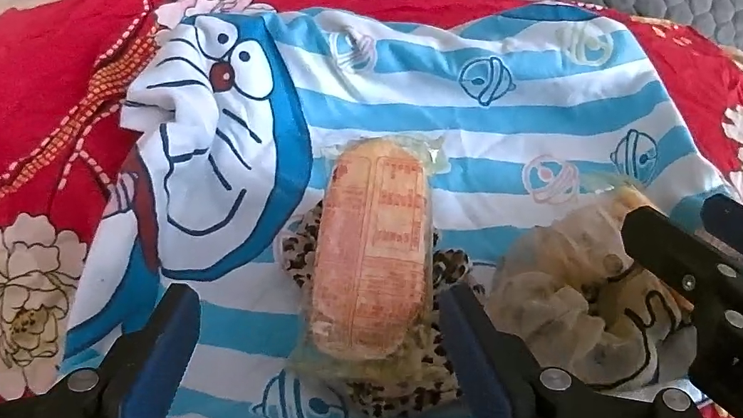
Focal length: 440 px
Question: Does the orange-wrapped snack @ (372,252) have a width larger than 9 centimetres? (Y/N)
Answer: N

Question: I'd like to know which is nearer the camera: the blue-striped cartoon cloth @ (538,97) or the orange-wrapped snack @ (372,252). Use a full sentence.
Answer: Looking at the blue-striped cartoon cloth @ (538,97) and the orange-wrapped snack @ (372,252), the camera sits closer to the orange-wrapped snack.

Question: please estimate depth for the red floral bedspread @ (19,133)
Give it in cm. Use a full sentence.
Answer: The distance between the lens and the red floral bedspread @ (19,133) is 22.7 centimetres.

